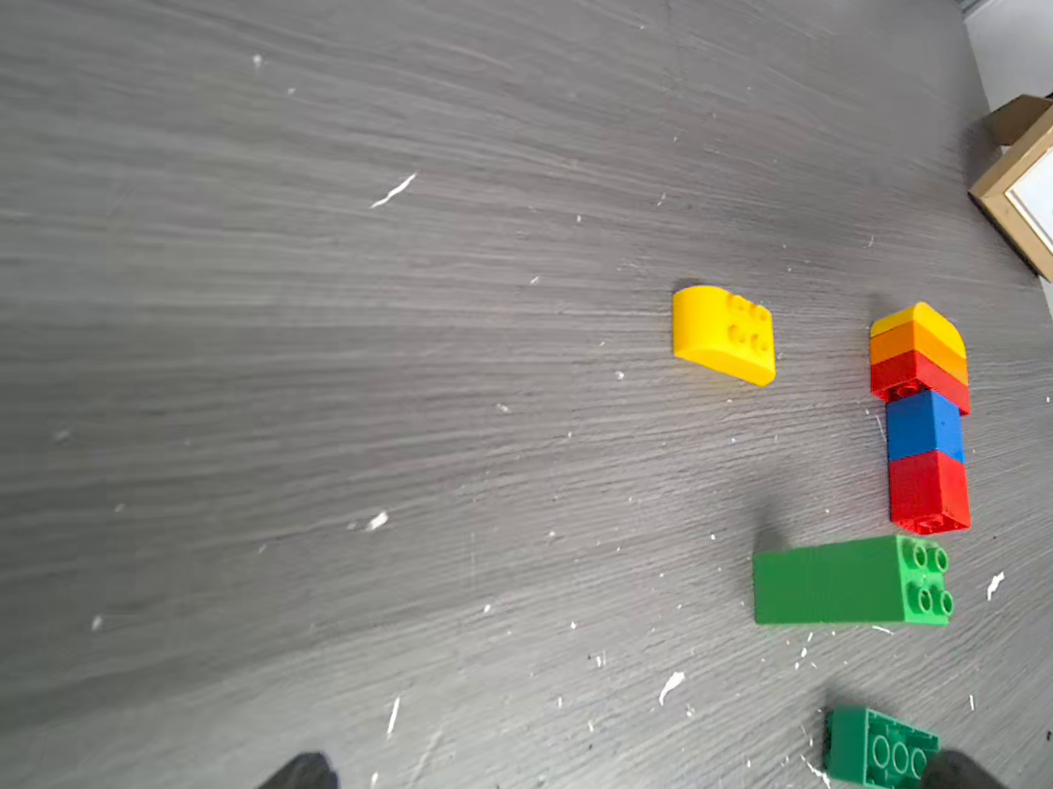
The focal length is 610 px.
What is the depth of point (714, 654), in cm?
26.8
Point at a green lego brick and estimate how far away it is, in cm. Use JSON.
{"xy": [865, 583], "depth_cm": 24.5}
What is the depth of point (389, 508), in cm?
20.1
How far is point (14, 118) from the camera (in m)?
0.166
